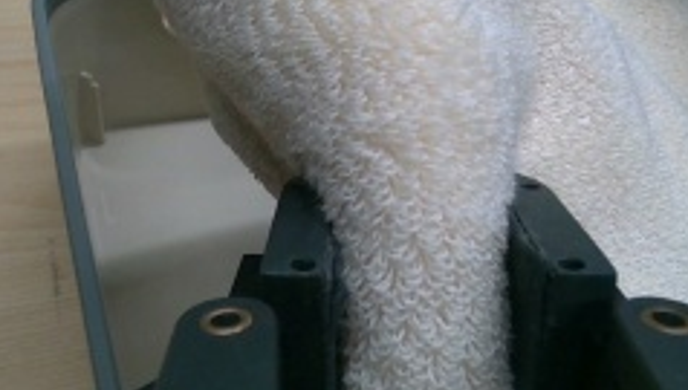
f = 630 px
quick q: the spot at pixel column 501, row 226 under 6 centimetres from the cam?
no
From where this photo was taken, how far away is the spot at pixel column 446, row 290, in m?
I'd estimate 0.083 metres.
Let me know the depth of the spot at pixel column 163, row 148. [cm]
Around 30.8 centimetres.
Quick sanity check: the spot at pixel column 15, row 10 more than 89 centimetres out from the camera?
no
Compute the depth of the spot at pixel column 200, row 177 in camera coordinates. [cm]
It's about 30.1 centimetres away.
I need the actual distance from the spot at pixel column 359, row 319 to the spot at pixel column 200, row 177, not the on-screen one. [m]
Around 0.230 metres, point to point.
